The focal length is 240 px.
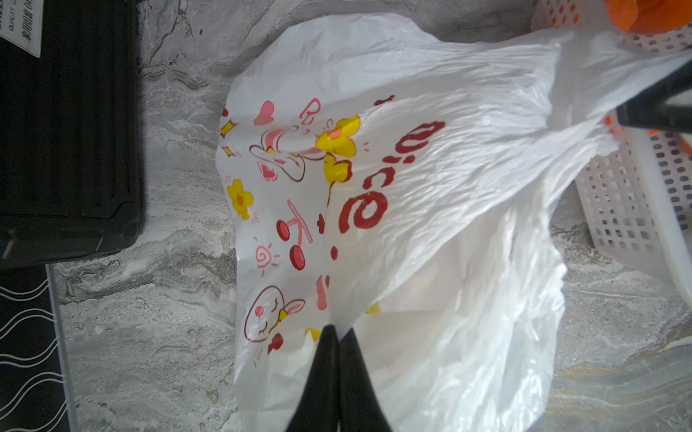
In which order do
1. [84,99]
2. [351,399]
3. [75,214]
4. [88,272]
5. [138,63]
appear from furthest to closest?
[138,63]
[88,272]
[84,99]
[75,214]
[351,399]

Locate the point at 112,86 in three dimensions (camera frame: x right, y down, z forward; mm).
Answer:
(-264, -127, 279)

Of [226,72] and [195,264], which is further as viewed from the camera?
[226,72]

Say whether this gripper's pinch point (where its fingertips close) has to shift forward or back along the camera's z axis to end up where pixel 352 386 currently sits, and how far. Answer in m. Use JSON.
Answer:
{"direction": "back", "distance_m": 0.030}

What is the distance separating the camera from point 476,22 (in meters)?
0.30

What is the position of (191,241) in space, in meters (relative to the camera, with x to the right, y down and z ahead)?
(-0.189, 0.044, 0.305)

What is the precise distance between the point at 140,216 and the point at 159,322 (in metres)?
0.12

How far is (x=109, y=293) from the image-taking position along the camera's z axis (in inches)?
12.09

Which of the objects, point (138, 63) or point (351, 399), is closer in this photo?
point (351, 399)

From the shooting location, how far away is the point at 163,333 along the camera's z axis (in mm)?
297

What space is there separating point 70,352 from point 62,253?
179 mm

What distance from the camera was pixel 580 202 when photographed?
0.27 metres

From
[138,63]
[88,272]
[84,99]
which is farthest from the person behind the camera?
[138,63]

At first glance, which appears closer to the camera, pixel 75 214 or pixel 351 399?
pixel 351 399

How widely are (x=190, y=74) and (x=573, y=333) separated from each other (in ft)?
1.80

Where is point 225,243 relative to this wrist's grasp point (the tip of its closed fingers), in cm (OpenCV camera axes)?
(-14.4, -0.5, 20.7)

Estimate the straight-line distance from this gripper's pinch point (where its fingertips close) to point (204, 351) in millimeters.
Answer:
280

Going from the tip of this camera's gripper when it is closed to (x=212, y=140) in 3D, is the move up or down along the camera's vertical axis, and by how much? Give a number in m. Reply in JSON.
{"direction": "up", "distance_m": 0.128}

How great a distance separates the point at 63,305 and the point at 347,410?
44.5 centimetres

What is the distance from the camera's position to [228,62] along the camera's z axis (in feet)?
1.07

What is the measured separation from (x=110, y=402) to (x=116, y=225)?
210 millimetres

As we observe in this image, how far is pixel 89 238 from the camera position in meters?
0.23

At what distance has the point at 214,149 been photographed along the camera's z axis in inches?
12.39

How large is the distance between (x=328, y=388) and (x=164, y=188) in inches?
13.44

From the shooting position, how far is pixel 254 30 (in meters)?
0.33

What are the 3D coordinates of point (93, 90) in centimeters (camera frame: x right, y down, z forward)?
(-26.1, -11.2, 25.4)

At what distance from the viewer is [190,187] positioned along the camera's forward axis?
0.31 meters
